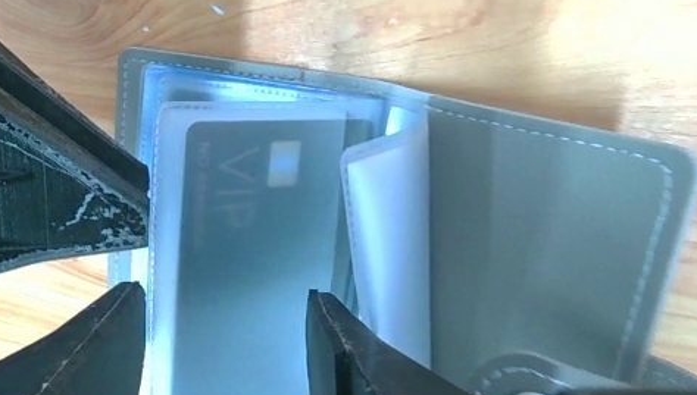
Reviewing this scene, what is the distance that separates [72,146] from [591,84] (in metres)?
0.122

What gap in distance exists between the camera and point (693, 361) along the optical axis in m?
0.168

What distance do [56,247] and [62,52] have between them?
0.083 meters

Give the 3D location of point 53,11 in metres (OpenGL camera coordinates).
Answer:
(-0.095, 0.061, -0.193)

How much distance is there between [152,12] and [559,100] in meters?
0.116

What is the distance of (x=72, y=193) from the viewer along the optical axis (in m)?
0.139

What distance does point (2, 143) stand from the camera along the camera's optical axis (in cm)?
12.5

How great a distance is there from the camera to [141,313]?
0.435 ft

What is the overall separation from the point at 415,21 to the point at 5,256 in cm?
11.7

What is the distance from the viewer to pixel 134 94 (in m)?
0.192

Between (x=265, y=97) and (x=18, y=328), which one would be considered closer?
(x=265, y=97)

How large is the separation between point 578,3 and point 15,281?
20.5 cm

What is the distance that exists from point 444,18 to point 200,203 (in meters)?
0.080

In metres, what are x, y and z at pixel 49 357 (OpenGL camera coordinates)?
(-0.046, -0.025, -0.090)

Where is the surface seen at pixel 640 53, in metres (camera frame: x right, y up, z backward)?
(0.066, 0.033, -0.157)

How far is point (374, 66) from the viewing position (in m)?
0.172

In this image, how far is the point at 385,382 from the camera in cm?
8.7

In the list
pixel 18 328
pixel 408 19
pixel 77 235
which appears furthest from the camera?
pixel 18 328

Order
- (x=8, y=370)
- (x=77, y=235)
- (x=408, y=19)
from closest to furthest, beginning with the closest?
(x=8, y=370), (x=77, y=235), (x=408, y=19)

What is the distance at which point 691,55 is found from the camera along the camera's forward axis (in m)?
0.155

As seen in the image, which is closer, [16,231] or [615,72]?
[16,231]

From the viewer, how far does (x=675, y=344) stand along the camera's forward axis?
168 mm

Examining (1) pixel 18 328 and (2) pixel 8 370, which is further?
(1) pixel 18 328
